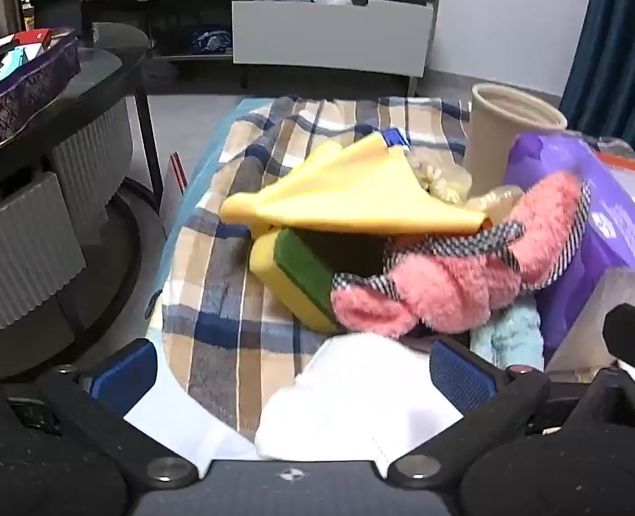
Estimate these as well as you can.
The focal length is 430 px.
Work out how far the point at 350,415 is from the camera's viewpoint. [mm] 182
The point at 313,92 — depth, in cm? 152.1
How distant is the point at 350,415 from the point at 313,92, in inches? 59.4
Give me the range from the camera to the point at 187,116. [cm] 135.2
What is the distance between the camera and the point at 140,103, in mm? 745
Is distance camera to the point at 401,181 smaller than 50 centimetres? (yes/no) Yes
